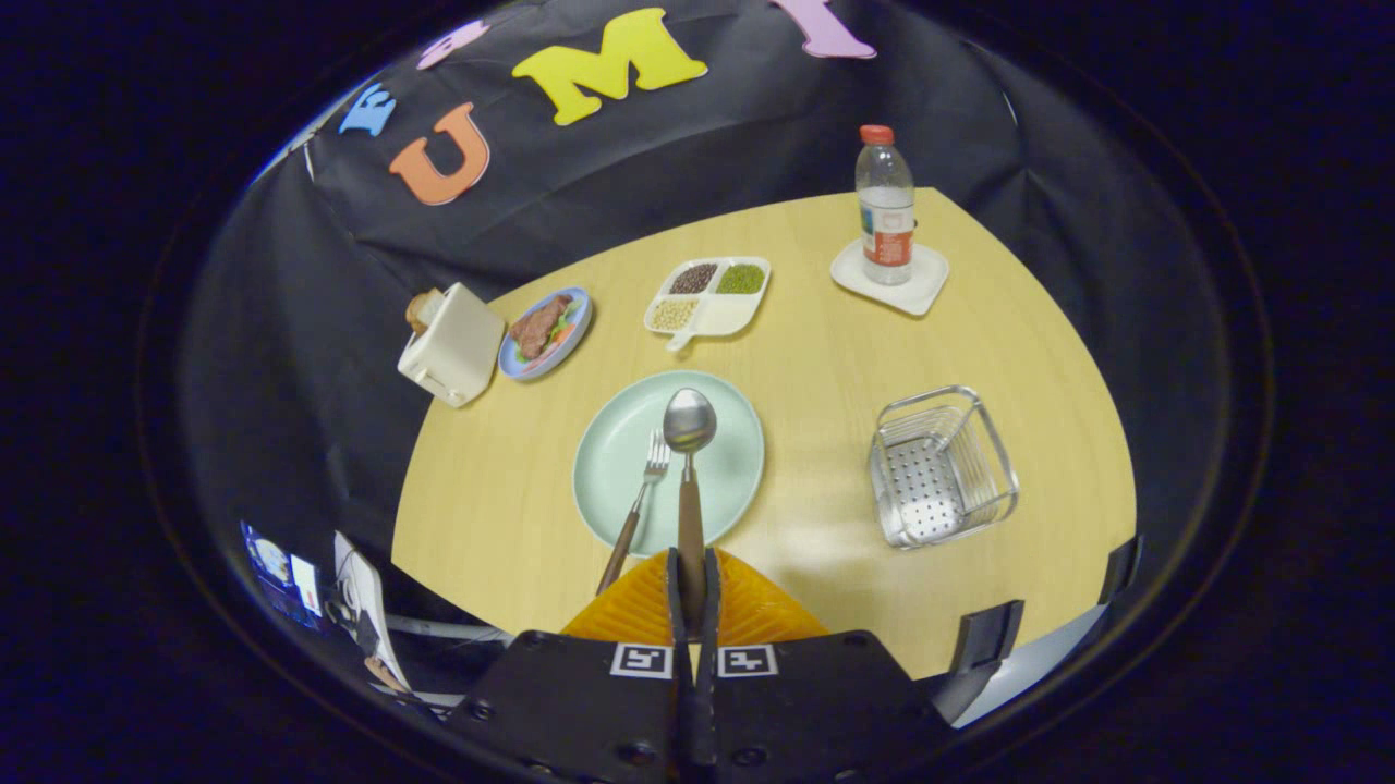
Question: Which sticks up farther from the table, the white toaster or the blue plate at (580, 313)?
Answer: white toaster

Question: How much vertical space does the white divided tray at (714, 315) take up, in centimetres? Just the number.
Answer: 1.8

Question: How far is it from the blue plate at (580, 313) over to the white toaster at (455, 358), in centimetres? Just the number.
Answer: 24.1

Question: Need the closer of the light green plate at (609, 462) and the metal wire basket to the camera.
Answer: metal wire basket

